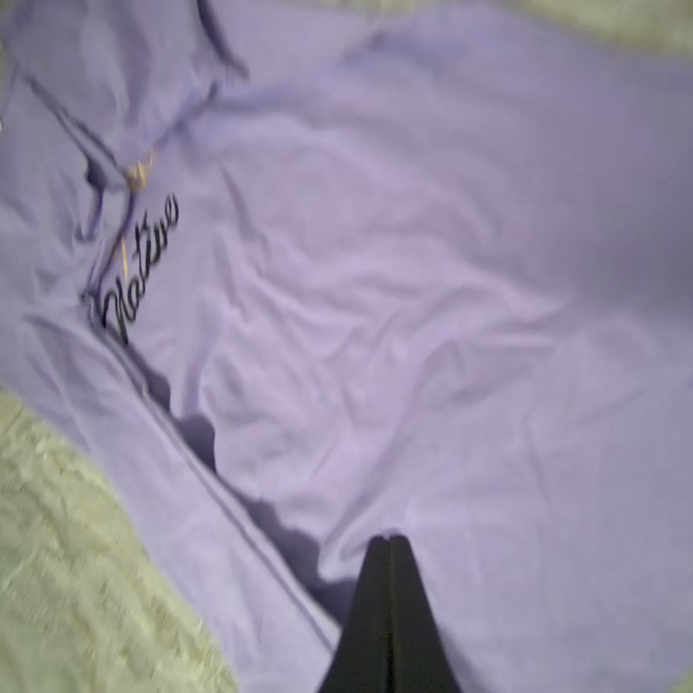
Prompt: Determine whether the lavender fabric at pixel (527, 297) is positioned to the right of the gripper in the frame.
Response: yep

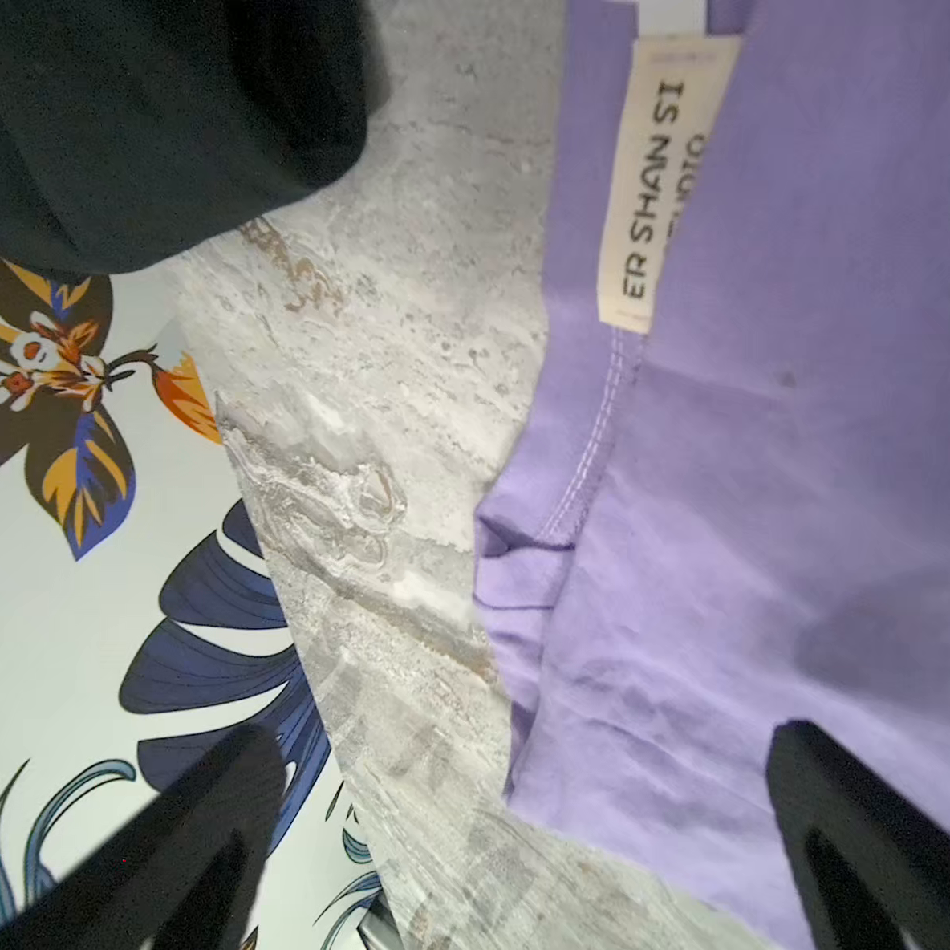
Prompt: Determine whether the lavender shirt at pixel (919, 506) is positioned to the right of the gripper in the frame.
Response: yep

